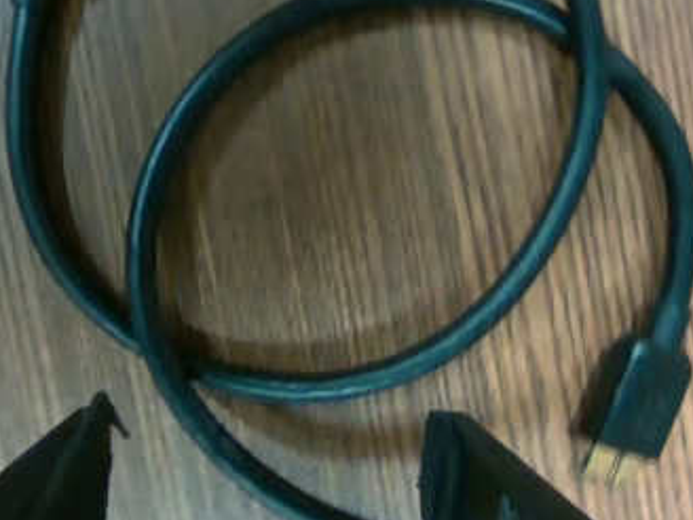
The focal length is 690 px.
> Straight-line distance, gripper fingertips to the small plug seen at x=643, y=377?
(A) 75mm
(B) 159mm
A
